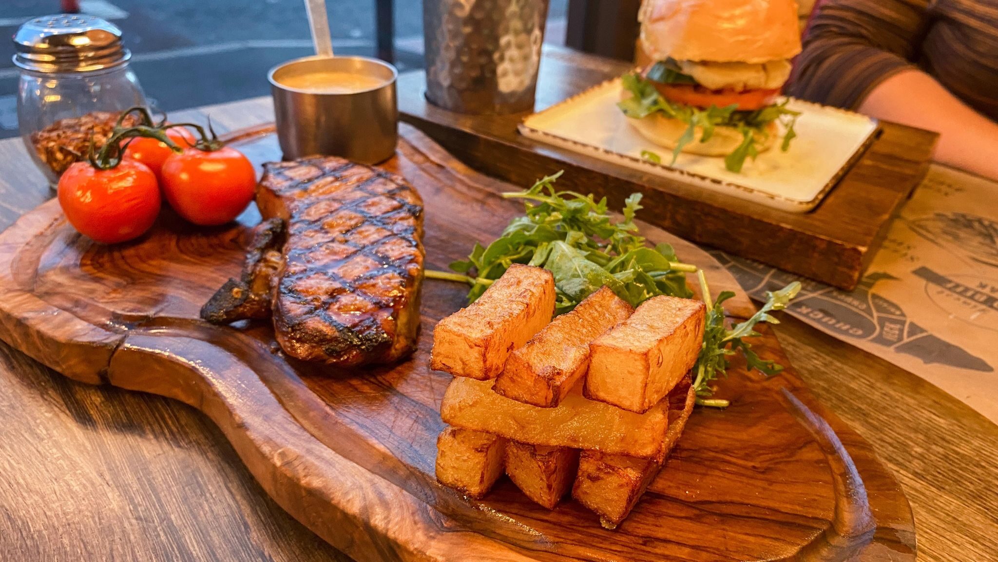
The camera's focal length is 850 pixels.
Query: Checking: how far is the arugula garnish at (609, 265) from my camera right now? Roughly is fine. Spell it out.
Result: Eighteen inches
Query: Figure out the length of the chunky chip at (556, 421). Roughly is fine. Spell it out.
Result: Four inches
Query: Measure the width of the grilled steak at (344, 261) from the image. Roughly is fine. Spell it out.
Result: Five inches
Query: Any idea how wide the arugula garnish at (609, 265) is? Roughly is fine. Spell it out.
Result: Three inches
